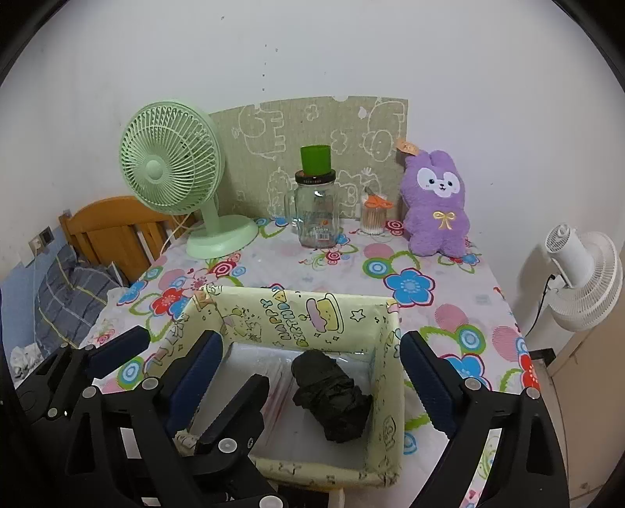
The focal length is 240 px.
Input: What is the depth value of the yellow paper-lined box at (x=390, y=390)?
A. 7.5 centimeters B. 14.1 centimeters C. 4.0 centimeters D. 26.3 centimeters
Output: B.
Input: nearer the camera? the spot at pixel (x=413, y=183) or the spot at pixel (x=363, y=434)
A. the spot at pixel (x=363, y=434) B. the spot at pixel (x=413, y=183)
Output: A.
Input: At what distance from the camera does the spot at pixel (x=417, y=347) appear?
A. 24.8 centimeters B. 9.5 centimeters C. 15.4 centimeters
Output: B.
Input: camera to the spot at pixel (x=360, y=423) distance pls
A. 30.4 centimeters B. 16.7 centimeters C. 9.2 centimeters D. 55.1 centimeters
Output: B.
